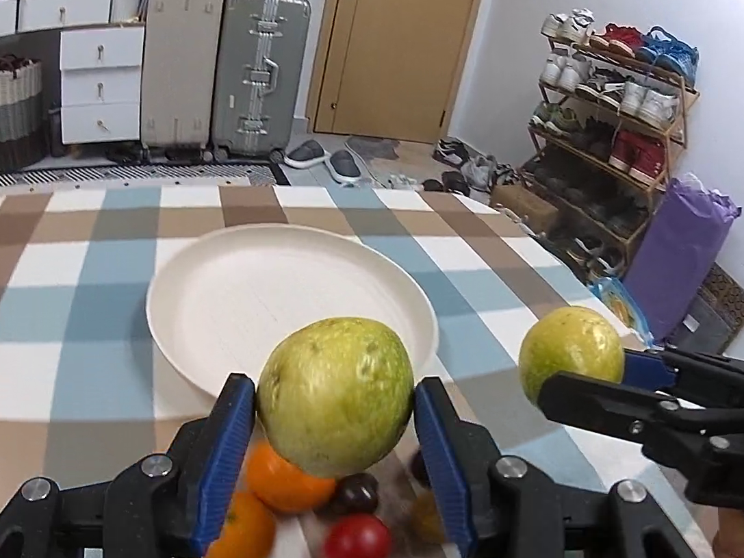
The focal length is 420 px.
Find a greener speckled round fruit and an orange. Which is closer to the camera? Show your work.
Greener speckled round fruit: pixel (336, 385), depth: about 10.2 cm
Orange: pixel (244, 543), depth: about 16.5 cm
Compare the depths: 10.2 < 16.5
Closer to the camera: greener speckled round fruit
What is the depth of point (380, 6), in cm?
212.2
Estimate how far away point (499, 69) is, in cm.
229.9
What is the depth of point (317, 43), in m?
2.180
